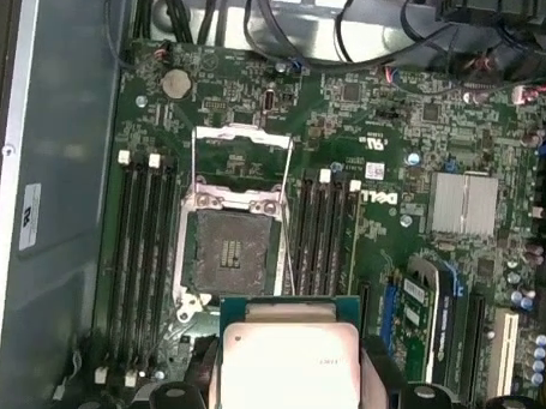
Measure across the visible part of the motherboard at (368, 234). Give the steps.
Real span ≈ 30.4 cm
Endpoints: (105, 211), (535, 250)
Apparent span = √((535 - 105)² + (250 - 211)²) = 432 px
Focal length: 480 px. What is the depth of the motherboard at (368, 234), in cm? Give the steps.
Distance = focal length × real span / apparent span = 480 × 30.4 / 432 = 33.8 cm
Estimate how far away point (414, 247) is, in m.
0.338
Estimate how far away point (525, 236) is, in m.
0.340
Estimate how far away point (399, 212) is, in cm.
33.8
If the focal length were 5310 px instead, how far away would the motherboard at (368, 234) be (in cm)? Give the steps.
Distance = focal length × real span / apparent span = 5310 × 30.4 / 432 = 373.7 cm
